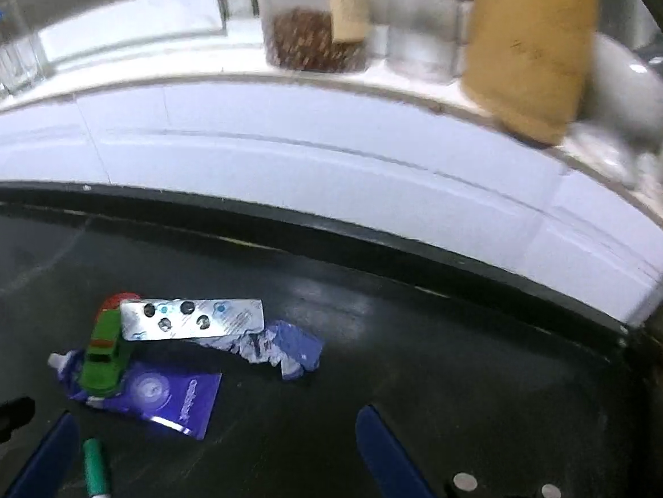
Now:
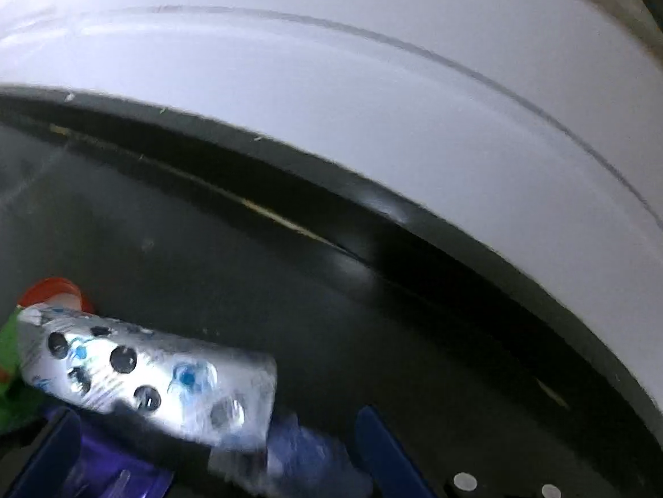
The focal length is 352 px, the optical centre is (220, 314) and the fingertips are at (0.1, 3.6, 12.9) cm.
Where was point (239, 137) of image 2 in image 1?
[229, 203]
